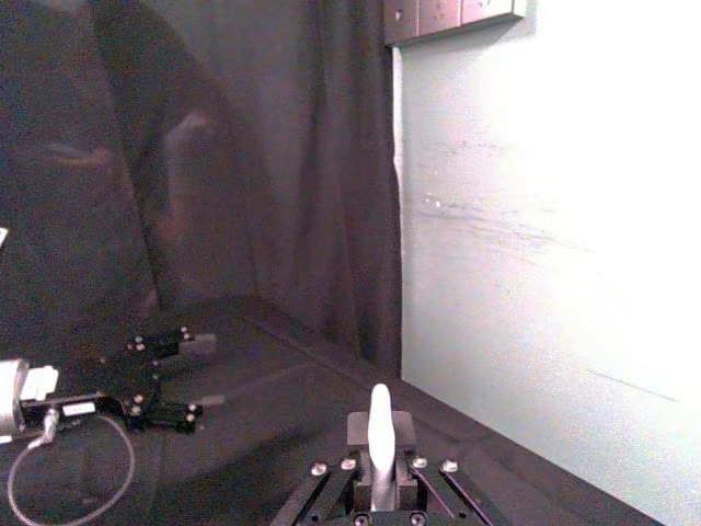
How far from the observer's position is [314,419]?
1.639 ft

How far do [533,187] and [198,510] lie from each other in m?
0.61

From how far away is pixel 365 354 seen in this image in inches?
38.83

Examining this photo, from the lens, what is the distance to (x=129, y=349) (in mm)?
395

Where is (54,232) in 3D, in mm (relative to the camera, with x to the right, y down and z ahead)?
(-468, -49, 677)

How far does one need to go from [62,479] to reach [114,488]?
5.6cm

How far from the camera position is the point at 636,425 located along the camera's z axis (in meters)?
0.64

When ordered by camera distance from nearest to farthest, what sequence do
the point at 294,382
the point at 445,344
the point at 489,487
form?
the point at 489,487
the point at 294,382
the point at 445,344

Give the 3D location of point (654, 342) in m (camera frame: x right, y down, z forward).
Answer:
(0.421, 0.109, 0.591)

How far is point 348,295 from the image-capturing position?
937 mm

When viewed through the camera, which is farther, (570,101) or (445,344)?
(445,344)

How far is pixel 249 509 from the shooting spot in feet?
1.28

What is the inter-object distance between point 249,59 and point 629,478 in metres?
0.92

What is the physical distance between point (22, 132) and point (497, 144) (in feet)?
2.37

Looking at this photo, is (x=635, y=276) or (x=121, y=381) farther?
(x=635, y=276)

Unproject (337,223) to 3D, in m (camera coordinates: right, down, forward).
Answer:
(-0.025, -0.083, 0.884)

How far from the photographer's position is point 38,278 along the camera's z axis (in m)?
0.69

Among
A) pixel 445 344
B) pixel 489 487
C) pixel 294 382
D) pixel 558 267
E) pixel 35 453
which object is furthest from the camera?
pixel 445 344

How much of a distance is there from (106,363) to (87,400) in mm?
37

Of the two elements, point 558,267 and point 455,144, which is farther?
point 455,144

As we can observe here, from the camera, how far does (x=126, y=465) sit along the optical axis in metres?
0.43

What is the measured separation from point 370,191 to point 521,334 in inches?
15.39

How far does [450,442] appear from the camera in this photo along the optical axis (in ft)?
1.51
